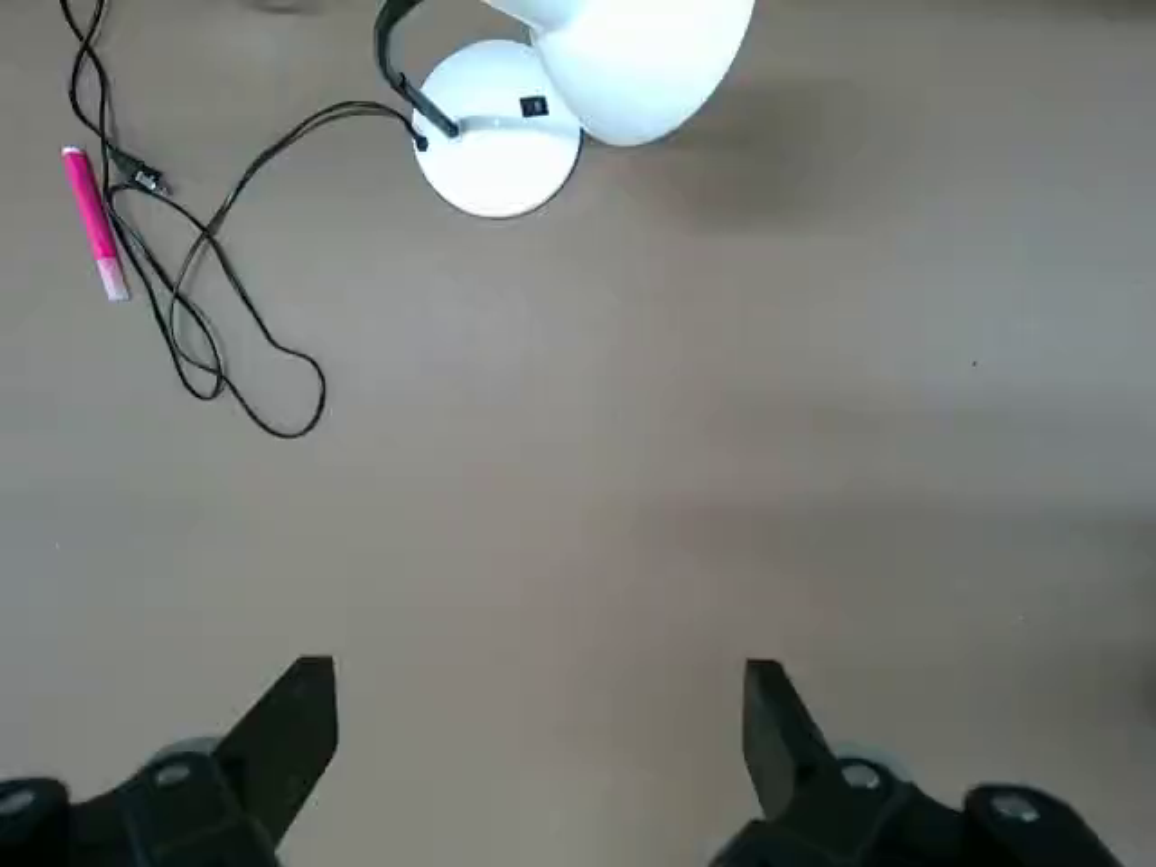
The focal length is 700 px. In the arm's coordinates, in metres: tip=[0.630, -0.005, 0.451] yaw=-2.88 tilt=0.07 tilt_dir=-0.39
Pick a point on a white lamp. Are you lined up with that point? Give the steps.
White lamp: pixel (620, 71)
Going straight down, the gripper lands at: (610, 458)
Gap right in the picture: about 0.015 m
Gap up in the picture: about 0.198 m
Picture right, in the arm's axes = (cos(yaw), sin(yaw)) = (cos(-2.88), sin(-2.88)) = (-0.966, -0.259)
Picture up, in the arm's axes = (-sin(yaw), cos(yaw)) = (0.259, -0.966)
Move = gap right * picture right + gap up * picture up = 0.015 * (-0.966, -0.259) + 0.198 * (0.259, -0.966) = (0.037, -0.195) m
Target = tip + move = (0.630, -0.005) + (0.037, -0.195) = (0.667, -0.200) m
Length of the move = sqrt(0.037^2 + (-0.195)^2) = 0.198 m
Lined up (within 0.02 m)? 0.198 >= 0.02, so no
